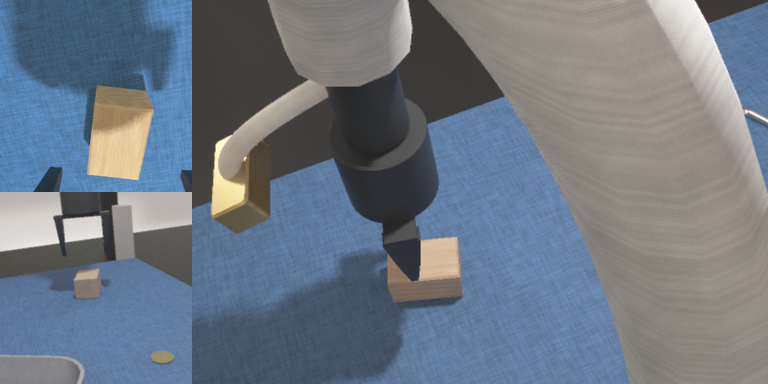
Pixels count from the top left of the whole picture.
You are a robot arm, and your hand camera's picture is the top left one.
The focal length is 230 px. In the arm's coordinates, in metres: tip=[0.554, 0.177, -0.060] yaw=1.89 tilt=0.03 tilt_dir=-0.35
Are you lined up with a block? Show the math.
Block: pixel (119, 132)
Where the gripper would land: (119, 138)
Gap right in the picture ≈ -0.001 m
Gap up in the picture ≈ 0.004 m
Picture right, in the arm's axes = (cos(yaw), sin(yaw)) = (cos(1.89), sin(1.89)) = (-0.314, 0.949)
Picture up, in the arm's axes = (-sin(yaw), cos(yaw)) = (-0.949, -0.314)
Move = gap right × picture right + gap up × picture up = -0.001 × (-0.314, 0.949) + 0.004 × (-0.949, -0.314) = (-0.003, -0.002) m
Goal = tip + move = (0.554, 0.177) + (-0.003, -0.002) = (0.551, 0.175) m
Distance to move = √((-0.003)² + (-0.002)²) = 0.004 m
Lined up (within 0.02 m)? 0.004 < 0.02, so yes
